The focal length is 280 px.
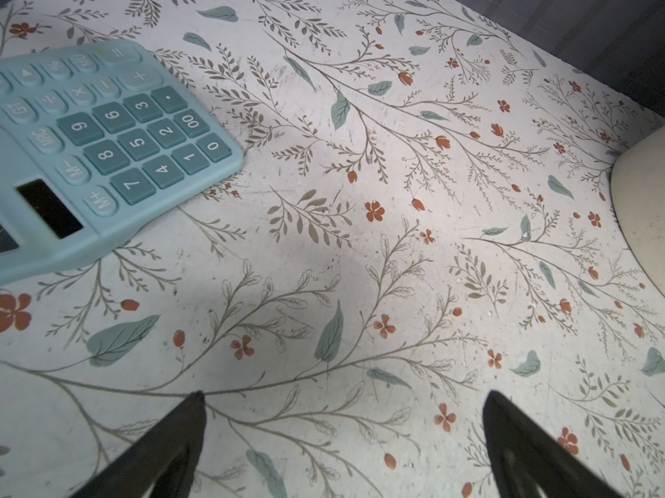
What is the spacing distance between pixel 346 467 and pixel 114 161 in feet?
0.65

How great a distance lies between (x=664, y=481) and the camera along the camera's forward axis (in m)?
0.19

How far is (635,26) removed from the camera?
1.130 feet

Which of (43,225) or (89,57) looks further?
(89,57)

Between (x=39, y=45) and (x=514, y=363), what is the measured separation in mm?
381

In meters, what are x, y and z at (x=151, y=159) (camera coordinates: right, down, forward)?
(-0.103, -0.048, 0.165)

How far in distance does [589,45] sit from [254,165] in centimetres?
49.2

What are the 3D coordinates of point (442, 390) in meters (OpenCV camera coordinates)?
(0.070, 0.084, 0.175)

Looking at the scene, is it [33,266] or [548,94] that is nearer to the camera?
[33,266]

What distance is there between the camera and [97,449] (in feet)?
0.43

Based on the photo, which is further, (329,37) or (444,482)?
(329,37)

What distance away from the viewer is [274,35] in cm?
25.0

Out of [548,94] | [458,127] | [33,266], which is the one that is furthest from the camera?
[548,94]

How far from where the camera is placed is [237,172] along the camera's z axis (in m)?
0.20

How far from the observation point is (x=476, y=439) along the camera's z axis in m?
0.17

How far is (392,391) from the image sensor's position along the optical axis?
16.8cm

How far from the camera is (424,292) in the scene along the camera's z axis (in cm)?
19.6

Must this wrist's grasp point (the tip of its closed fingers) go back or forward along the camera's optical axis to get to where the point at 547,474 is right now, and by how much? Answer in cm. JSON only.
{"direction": "back", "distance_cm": 3.1}

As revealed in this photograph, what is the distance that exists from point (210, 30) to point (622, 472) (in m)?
0.43

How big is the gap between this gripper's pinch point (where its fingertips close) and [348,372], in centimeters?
7.5

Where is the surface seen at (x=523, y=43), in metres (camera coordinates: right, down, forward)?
(0.248, -0.250, 0.353)

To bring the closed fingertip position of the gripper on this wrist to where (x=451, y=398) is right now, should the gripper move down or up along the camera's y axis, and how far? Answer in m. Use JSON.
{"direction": "down", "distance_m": 0.038}

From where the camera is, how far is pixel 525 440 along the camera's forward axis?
0.231ft

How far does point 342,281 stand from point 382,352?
4.9cm

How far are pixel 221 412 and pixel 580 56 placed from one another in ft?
1.92

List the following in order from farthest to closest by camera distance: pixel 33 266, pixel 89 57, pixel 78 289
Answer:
pixel 89 57 > pixel 78 289 > pixel 33 266

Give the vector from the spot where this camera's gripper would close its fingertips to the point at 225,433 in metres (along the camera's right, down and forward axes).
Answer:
(-0.057, 0.036, 0.049)
